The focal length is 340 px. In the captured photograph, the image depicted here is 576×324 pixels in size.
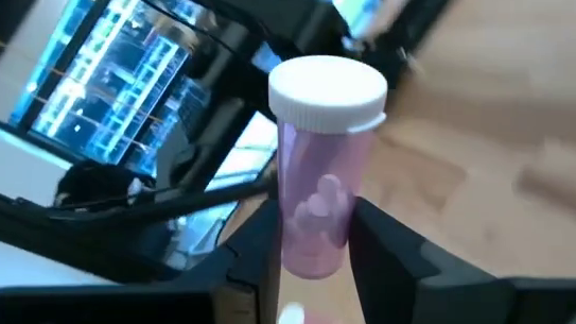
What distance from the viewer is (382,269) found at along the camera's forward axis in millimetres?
75

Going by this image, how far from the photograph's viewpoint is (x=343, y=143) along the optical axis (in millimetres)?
77

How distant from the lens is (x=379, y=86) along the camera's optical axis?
0.08m

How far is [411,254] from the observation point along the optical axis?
69 millimetres

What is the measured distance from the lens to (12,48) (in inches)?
104.40

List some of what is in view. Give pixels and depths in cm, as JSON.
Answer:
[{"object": "pink bottle", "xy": [321, 180], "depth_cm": 8.3}]

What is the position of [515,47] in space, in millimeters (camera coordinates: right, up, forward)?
(218, 110, 326)

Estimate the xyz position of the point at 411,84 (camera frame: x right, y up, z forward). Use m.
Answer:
(0.152, 0.096, 0.422)

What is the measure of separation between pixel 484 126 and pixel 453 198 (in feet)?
0.24

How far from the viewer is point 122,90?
304.2cm

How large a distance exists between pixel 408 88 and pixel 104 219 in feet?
1.29

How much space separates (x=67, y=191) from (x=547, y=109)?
2616mm

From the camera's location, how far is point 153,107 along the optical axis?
10.362 ft

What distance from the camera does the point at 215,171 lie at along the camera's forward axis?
30.96 inches

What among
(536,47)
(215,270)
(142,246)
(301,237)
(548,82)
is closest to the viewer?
(215,270)

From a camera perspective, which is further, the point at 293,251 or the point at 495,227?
the point at 495,227

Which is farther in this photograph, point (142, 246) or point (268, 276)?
point (142, 246)

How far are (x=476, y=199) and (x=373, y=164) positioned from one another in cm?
13.7
